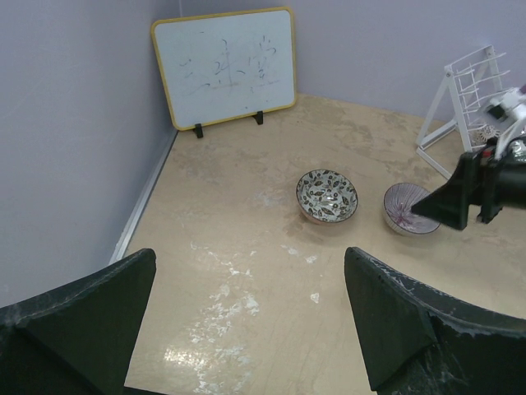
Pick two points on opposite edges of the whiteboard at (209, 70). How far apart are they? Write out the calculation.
Actual size ~ 29.3 cm
Edges: (162, 76), (294, 61)
Apparent size = sqrt((294 - 162)**2 + (76 - 61)**2) = 133 px
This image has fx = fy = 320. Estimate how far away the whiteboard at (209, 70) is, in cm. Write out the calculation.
Depth = focal length * actual size / apparent size = 320 * 29.3 / 133 = 70.5 cm
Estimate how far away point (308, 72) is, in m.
0.79
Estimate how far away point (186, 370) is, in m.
0.47
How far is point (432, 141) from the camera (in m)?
0.77
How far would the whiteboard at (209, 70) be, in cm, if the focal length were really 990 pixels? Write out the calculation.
Depth = focal length * actual size / apparent size = 990 * 29.3 / 133 = 218.1 cm
